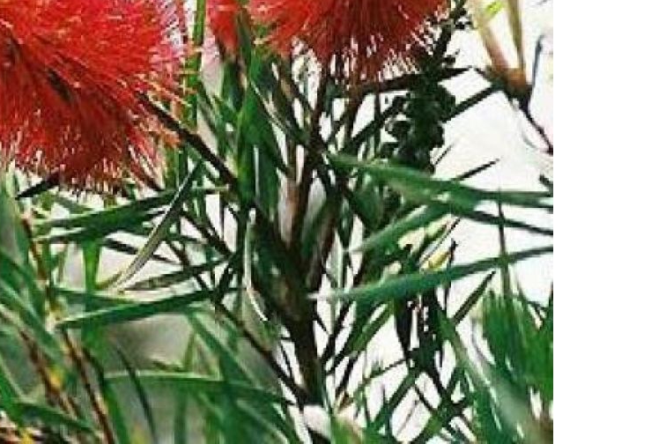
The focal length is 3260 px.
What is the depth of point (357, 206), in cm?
77.1
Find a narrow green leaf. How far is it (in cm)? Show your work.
Pixel: (429, 279)
Edges: (314, 297), (551, 250)
Span in pixels = √((551 − 314)² + (297 − 250)²) = 242 px
True span ≈ 5.7 cm
Distance = focal length × true span ÷ span in pixels = 3260 × 5.7 ÷ 242 = 76.8 cm
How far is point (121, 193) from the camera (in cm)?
79.9
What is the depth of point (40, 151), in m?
0.804
